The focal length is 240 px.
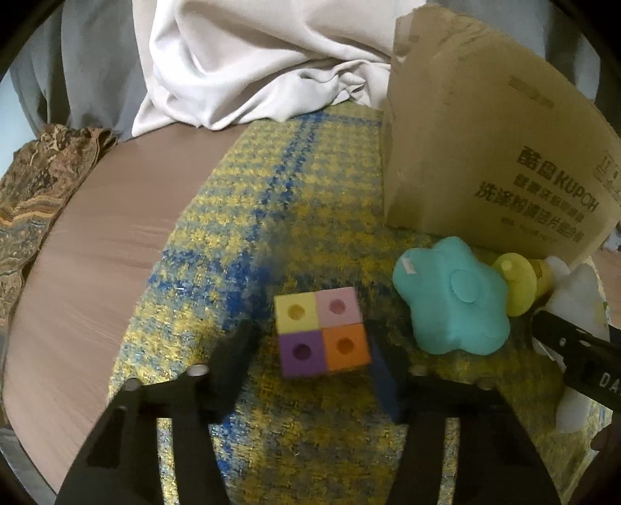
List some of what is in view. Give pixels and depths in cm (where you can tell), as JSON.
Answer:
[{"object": "four-coloured cube", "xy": [321, 336], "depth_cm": 10.5}, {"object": "yellow toy", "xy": [518, 284]}, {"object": "teal flower-shaped plush", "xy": [452, 301], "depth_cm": 10.8}, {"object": "brown tabletop", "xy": [97, 248]}, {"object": "cardboard box", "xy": [481, 155], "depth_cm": 9.7}]

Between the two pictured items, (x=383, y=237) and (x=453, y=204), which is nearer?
(x=453, y=204)

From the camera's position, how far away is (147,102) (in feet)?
0.969

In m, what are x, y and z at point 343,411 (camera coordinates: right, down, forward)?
(0.017, 0.072, 0.100)

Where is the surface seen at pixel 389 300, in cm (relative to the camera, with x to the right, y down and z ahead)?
(4.8, 2.2, 13.5)

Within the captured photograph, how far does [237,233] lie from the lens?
0.540 ft

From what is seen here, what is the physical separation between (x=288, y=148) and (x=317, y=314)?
0.192 m

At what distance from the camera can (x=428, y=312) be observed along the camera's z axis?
0.107 meters

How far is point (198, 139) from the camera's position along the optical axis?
269mm

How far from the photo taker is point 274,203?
0.181 meters

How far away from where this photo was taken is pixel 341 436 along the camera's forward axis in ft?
0.305

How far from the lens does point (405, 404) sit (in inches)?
2.44

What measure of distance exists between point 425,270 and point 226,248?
126 millimetres

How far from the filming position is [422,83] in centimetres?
9.5

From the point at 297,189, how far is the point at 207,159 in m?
0.124

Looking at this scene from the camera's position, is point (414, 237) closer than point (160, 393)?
No

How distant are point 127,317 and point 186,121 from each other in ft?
0.983

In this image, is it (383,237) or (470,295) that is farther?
(383,237)
